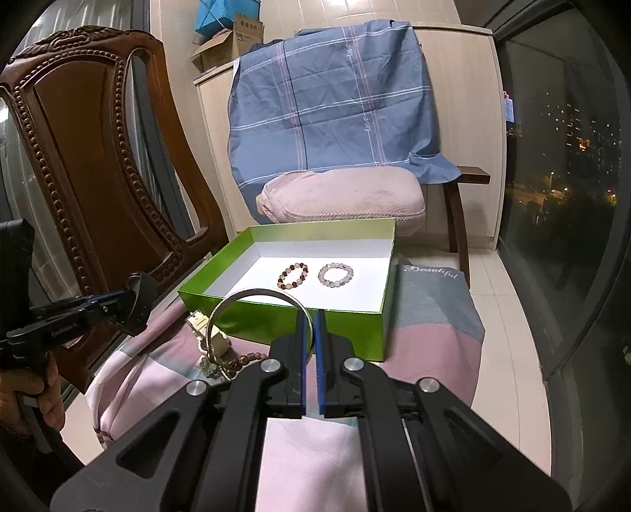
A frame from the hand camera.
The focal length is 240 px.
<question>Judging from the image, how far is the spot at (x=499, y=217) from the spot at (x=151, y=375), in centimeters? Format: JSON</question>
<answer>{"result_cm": 141.6}</answer>
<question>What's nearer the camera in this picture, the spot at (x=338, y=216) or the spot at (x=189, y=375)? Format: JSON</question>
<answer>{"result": "spot at (x=189, y=375)"}</answer>
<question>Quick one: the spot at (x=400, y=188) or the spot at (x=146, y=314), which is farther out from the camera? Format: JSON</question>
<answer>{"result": "spot at (x=400, y=188)"}</answer>
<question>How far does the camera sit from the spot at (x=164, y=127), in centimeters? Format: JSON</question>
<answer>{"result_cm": 34.6}</answer>
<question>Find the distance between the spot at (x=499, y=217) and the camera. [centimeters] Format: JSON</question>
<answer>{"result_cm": 94.9}</answer>
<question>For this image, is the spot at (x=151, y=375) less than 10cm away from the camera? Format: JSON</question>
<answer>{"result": false}</answer>
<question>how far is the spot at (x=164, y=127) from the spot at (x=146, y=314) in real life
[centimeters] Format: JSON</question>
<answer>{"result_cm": 36.5}</answer>
